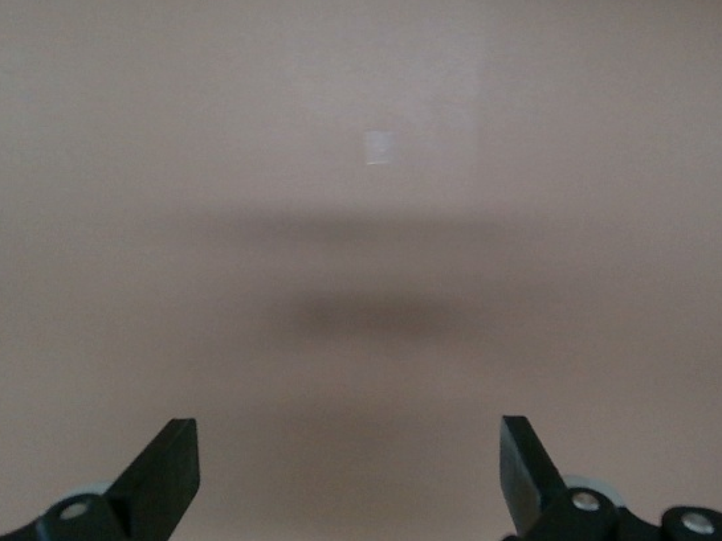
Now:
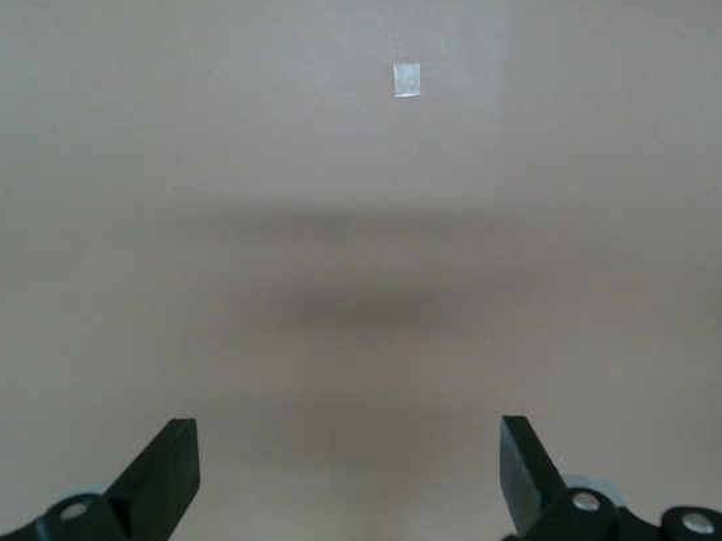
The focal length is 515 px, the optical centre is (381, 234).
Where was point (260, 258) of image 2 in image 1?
[229, 322]
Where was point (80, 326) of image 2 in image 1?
[47, 387]
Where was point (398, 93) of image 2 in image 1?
[369, 160]
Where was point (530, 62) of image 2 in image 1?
[502, 131]
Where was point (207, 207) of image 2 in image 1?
[176, 270]
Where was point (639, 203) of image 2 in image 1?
[615, 271]
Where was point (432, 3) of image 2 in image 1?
[403, 72]
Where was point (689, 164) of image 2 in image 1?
[666, 233]
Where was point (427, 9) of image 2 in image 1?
[398, 78]
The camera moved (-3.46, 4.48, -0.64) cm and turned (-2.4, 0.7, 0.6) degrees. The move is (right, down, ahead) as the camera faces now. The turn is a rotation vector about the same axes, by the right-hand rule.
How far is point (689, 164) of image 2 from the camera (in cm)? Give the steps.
Same point in image 1: (666, 233)
Lens distortion: small
Without the rotation = (666, 233) rotated by (2.4, -0.7, -0.6) degrees = (658, 209)
Disparity in y = 209 − 164 = 45 px
Pixels from centre = 209 − 234 = -25 px
Depth = (focal length × move down − pixels from centre × move ahead) / disparity = (515 × 4.48 − (-25) × (-0.64)) / 45 = (2307.2 − 16) / 45 = 2291.2 / 45 = 50.9 cm
